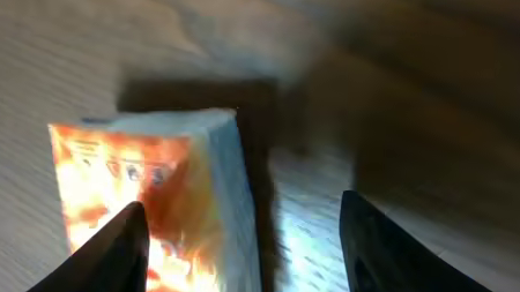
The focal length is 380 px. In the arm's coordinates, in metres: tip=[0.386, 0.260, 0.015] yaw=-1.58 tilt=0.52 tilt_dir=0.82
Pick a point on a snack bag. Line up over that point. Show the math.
Snack bag: pixel (158, 158)
Spot straight below the gripper: (240, 222)
Error right in the picture ≈ -0.017 m
Error up in the picture ≈ 0.018 m
Picture right, in the arm's axes = (cos(yaw), sin(yaw)) = (cos(-1.58), sin(-1.58)) = (-0.009, -1.000)
Picture up, in the arm's axes = (-sin(yaw), cos(yaw)) = (1.000, -0.009)
Move = error right · picture right + error up · picture up = -0.017 · (-0.009, -1.000) + 0.018 · (1.000, -0.009) = (0.018, 0.017) m
Target = tip + move = (0.386, 0.260) + (0.018, 0.017) = (0.404, 0.277) m
Distance to move = √(0.018² + 0.017²) = 0.025 m
Lined up before moving (within 0.02 m)? 0.025 ≥ 0.02, so no
